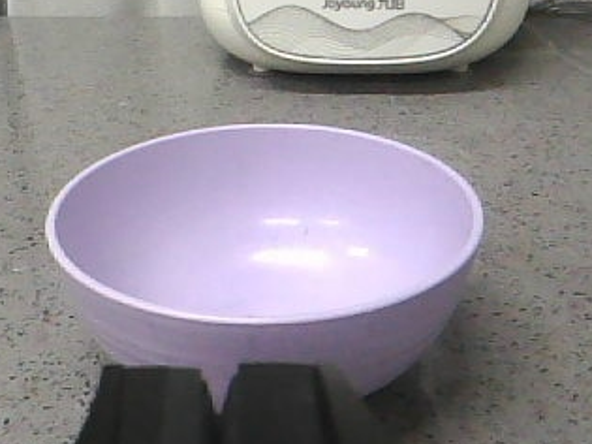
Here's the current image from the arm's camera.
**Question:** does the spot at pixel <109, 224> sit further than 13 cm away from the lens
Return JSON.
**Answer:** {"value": true}

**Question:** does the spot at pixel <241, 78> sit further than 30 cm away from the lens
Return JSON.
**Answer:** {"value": true}

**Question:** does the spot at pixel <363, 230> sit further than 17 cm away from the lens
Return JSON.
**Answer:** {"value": true}

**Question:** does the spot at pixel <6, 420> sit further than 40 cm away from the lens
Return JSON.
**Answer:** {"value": false}

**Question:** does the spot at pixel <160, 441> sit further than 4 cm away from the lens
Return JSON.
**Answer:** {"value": true}

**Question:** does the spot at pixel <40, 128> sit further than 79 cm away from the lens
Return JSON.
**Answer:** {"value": false}

